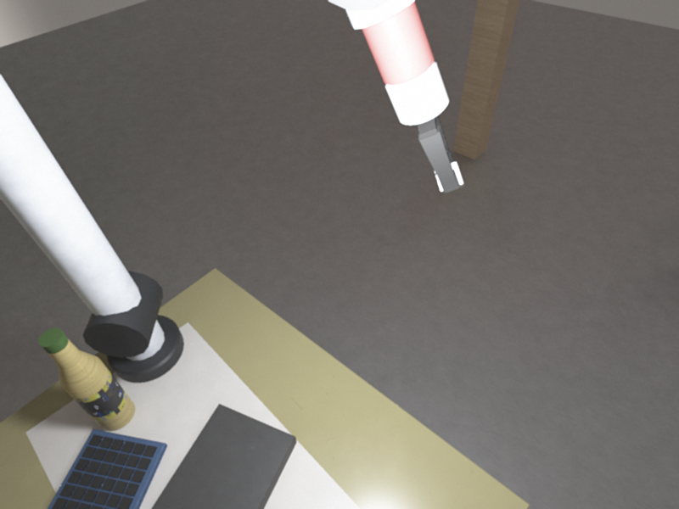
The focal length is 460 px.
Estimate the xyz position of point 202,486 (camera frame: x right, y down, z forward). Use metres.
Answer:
(-0.201, 0.340, 0.672)

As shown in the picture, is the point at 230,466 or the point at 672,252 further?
the point at 672,252

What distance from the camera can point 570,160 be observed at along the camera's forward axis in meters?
2.43

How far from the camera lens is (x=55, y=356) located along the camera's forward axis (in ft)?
2.04

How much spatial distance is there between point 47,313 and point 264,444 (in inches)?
61.06

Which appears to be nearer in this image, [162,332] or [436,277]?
[162,332]

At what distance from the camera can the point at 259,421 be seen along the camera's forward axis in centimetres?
73.7

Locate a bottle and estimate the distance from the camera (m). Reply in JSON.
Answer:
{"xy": [88, 382], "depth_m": 0.665}

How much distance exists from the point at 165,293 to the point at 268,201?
685 millimetres

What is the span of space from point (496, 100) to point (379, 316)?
1304 millimetres

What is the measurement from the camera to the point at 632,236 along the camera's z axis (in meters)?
2.02

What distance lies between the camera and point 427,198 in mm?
2256

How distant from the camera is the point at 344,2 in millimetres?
430

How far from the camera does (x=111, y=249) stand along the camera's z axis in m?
0.69

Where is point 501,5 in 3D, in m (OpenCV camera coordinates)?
(0.681, -1.049, 1.931)

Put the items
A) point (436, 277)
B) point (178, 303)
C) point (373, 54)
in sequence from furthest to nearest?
point (436, 277), point (178, 303), point (373, 54)

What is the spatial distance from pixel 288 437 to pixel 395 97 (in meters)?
0.53

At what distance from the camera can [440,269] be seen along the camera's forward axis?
1931 millimetres
